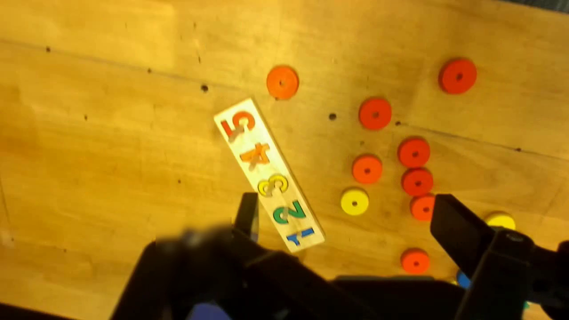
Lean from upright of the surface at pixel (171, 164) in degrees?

90

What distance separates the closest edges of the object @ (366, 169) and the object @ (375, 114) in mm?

36

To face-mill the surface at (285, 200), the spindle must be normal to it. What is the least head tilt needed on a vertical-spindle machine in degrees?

1

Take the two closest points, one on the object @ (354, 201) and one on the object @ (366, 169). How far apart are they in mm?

12

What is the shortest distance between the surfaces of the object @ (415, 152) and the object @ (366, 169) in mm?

21

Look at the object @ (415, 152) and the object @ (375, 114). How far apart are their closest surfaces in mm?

32

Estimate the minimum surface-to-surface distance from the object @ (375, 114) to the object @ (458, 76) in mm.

56

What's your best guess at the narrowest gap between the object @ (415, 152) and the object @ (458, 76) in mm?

59

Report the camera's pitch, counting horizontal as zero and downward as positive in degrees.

67

